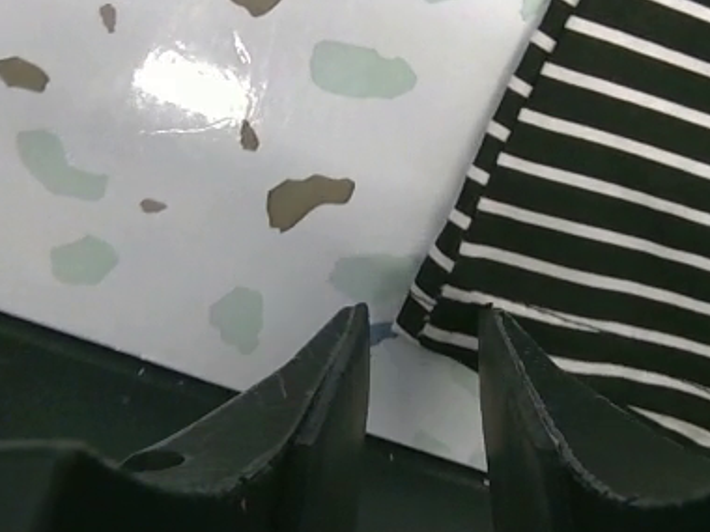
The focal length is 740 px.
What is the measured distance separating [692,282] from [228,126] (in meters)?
0.105

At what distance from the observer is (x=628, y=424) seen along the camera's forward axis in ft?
0.281

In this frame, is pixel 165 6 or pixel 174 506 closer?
pixel 174 506

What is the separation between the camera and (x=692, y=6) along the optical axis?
136 mm

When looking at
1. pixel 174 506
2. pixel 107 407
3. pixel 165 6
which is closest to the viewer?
pixel 174 506

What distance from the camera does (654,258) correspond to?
0.155 m

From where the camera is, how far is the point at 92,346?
0.169m

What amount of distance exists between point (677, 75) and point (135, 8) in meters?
0.107

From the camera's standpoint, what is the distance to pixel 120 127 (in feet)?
0.499

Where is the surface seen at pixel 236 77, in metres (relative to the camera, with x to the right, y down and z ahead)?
(-0.023, -0.037, 0.147)

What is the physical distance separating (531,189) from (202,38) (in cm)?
7.2

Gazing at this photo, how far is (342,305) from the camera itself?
0.536 ft

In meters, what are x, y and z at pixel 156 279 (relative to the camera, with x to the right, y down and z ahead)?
(-0.042, 0.003, 0.163)

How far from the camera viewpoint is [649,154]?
0.147m

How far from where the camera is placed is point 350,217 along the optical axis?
156mm

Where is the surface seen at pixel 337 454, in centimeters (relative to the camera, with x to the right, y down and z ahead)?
(-0.2, 2.6, 10.5)

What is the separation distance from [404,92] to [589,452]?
0.297ft

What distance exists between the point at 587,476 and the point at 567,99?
0.320ft

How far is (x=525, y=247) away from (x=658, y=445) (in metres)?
0.082

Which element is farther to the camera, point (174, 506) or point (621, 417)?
point (621, 417)

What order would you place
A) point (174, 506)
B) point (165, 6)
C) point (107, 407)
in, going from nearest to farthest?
point (174, 506) → point (165, 6) → point (107, 407)

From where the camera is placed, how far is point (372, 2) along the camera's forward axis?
0.141 metres

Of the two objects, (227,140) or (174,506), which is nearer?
(174,506)
